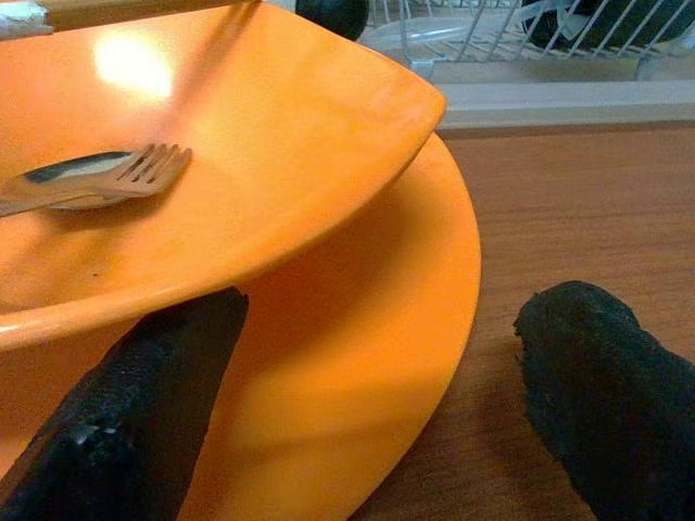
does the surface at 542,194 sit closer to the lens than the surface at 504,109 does Yes
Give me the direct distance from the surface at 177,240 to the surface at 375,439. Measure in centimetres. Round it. 9 cm
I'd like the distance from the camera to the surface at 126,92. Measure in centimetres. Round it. 18 cm
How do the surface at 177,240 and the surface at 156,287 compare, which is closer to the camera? The surface at 156,287
